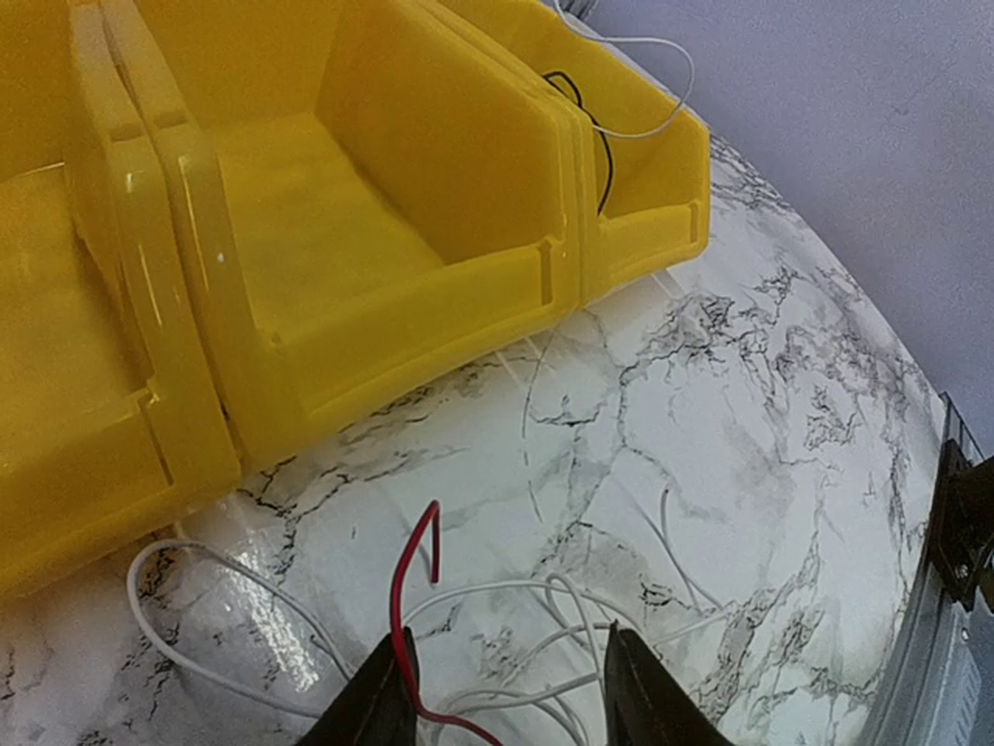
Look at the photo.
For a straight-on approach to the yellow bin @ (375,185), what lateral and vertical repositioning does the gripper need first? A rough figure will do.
Left by 58 millimetres and up by 77 millimetres.
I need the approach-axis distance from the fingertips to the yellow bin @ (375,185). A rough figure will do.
Approx. 165 millimetres.
